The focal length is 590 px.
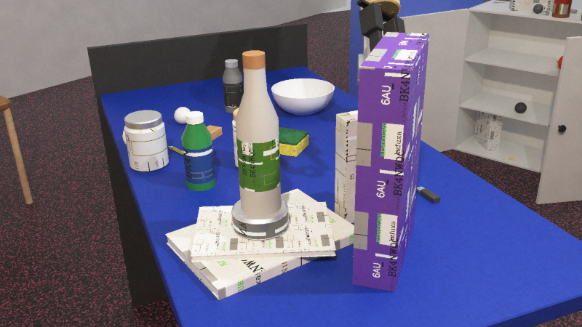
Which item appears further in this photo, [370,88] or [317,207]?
[317,207]

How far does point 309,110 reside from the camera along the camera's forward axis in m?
1.353

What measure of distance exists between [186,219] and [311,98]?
485 mm

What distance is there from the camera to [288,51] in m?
1.719

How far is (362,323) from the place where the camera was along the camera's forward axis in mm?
728

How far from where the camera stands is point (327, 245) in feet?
2.742

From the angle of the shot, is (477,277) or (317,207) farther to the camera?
(317,207)

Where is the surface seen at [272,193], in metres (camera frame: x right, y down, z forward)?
(-0.027, 0.043, 0.837)

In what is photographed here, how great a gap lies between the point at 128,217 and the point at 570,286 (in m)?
1.274

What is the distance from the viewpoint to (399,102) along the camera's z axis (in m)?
0.670

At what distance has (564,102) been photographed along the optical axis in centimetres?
221.8

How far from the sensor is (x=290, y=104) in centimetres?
133.9

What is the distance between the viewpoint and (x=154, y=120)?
109.0cm

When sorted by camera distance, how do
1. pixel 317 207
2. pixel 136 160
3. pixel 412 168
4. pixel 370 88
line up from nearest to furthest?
pixel 370 88 < pixel 412 168 < pixel 317 207 < pixel 136 160

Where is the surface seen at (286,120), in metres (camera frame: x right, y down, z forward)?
(-0.009, -0.098, 1.354)

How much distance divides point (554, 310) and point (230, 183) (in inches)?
22.44

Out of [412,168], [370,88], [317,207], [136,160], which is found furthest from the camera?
[136,160]

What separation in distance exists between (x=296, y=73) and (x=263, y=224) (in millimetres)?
928

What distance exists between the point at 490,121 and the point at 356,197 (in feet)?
7.383

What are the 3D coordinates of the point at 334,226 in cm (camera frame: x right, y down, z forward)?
(6.6, 9.7, 90.3)

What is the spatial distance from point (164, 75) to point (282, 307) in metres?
1.006

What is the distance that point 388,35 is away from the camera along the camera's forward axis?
2.614 ft
